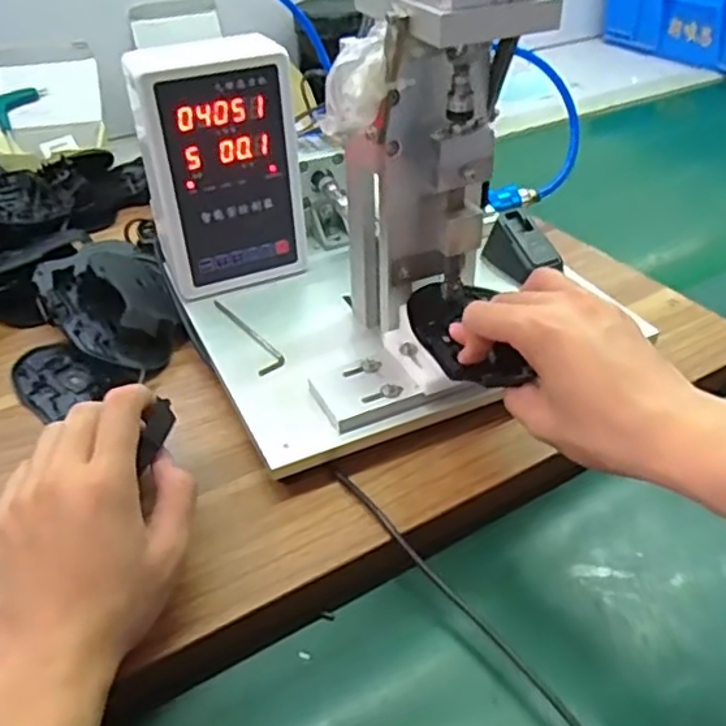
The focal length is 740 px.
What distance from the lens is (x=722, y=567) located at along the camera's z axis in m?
0.44

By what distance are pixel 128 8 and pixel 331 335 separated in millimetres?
686

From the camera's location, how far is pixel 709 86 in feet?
4.08

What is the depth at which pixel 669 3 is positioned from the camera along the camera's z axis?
122.8 cm

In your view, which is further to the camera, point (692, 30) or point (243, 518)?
point (692, 30)

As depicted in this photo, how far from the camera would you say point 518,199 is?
67.5 cm

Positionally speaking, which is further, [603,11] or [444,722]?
[603,11]

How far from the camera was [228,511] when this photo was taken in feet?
1.46

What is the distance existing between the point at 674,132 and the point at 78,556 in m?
1.28

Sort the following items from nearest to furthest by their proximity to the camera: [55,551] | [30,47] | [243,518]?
[55,551] < [243,518] < [30,47]

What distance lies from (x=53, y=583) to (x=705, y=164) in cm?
131.5

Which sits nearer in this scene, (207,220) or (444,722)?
(444,722)

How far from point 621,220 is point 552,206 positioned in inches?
5.23

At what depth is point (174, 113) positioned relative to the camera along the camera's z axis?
51.2cm

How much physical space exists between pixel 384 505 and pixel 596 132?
1096mm

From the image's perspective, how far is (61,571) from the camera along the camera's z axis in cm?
34.1

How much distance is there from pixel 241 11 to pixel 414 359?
0.76 metres

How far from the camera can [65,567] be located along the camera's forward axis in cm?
34.1

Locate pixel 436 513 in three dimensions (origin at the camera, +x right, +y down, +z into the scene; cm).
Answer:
(4.4, 9.0, 44.1)

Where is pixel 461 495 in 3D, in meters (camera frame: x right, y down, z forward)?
(0.060, 0.081, 0.452)

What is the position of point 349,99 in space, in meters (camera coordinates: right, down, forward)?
(-0.008, -0.146, 0.407)

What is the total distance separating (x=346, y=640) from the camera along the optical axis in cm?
41.0

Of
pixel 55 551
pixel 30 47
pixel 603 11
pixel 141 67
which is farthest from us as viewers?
pixel 603 11
